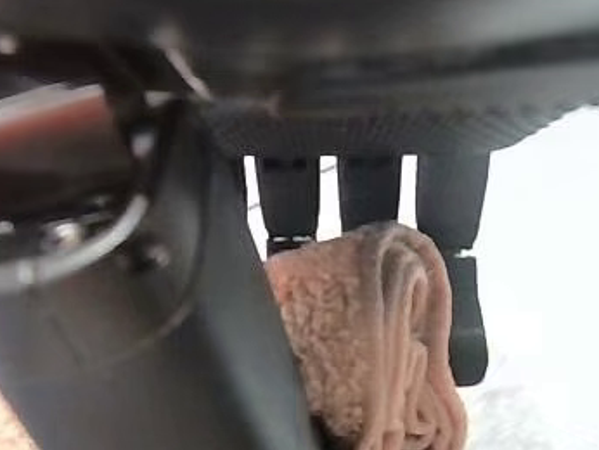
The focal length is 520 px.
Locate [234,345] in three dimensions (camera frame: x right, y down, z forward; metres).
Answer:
(-0.008, 0.014, 0.061)

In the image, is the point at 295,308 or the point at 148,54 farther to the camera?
the point at 295,308

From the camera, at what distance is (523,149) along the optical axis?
0.629 ft

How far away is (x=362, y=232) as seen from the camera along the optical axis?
0.090 m

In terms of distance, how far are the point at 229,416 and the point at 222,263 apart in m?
0.019

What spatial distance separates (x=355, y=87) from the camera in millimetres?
57

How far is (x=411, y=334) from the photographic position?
0.093 metres

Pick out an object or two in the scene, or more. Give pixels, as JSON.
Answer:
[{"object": "cloth", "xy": [355, 338]}]

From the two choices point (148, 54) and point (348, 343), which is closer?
point (148, 54)

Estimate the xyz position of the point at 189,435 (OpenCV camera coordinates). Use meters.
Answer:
(-0.014, 0.026, 0.062)

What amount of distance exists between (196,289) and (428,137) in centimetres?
3.9

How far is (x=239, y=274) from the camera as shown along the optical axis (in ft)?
0.208

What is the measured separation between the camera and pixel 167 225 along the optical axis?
53 millimetres

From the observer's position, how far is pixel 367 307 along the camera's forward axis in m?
0.084

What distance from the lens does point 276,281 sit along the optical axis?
0.091 m

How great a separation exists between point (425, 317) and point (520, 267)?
0.077 metres

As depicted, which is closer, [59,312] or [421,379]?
[59,312]
